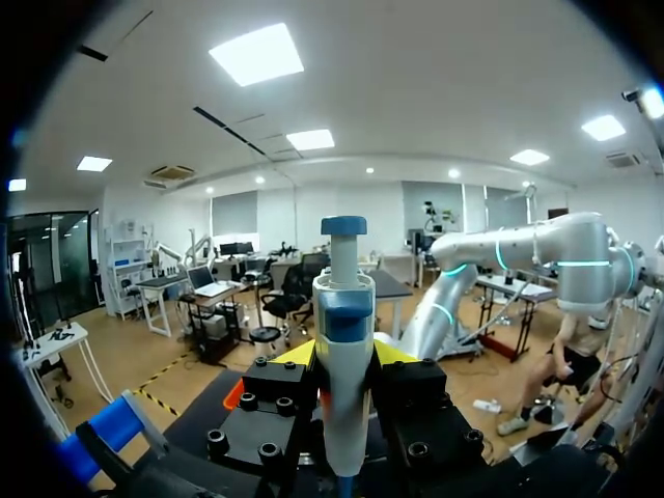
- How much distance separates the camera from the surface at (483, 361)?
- 1692 mm.
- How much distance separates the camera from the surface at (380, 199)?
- 5098 mm.
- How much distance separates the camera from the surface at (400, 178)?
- 4827 mm.
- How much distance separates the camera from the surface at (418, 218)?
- 5095 mm.
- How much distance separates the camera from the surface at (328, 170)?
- 4152 mm.
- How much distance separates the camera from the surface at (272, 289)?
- 4016 mm.
